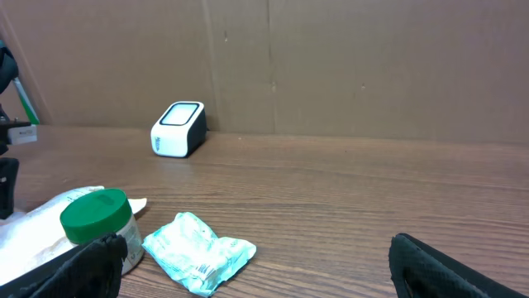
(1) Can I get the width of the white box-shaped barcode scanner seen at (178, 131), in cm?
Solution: 12.0 cm.
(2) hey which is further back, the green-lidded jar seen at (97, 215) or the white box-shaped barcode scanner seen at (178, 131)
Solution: The white box-shaped barcode scanner.
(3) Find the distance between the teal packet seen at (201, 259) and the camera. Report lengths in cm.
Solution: 29.3 cm.
